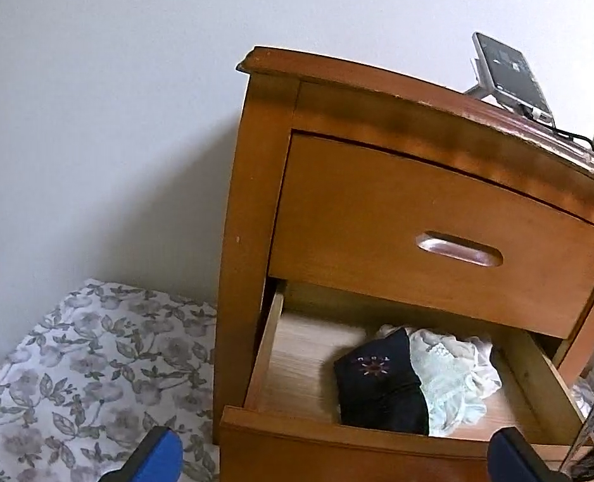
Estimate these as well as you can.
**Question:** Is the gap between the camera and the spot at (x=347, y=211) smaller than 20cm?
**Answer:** No.

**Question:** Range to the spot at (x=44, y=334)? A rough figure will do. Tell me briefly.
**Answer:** Somewhere near 63cm.

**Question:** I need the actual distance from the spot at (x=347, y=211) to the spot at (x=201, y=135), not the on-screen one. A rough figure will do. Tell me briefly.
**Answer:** 47cm

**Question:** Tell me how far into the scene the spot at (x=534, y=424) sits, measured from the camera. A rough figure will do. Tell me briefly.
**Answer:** 38cm.

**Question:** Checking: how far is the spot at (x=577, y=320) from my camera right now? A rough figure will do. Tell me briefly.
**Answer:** Looks like 38cm.

